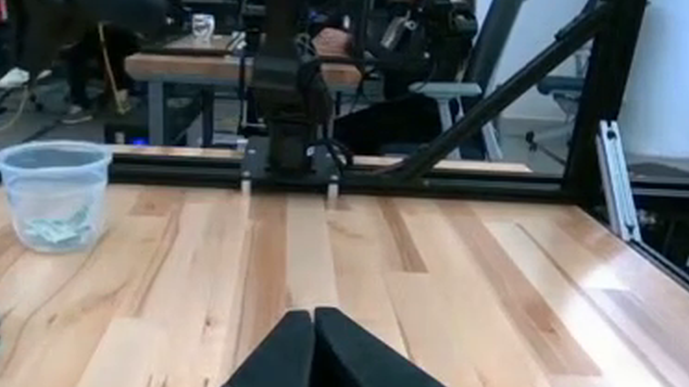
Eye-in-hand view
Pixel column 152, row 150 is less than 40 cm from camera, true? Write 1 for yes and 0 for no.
0

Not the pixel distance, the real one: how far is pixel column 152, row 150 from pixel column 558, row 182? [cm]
approximately 57 cm

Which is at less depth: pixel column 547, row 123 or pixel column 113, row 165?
pixel column 113, row 165

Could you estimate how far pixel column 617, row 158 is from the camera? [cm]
approximately 78 cm

